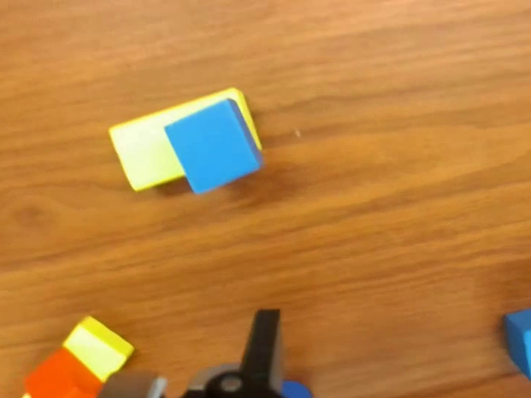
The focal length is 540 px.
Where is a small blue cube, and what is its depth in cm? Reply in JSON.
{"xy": [209, 137], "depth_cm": 21.3}
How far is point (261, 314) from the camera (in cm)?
14.8
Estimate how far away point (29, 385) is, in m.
0.277
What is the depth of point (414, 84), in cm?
26.9
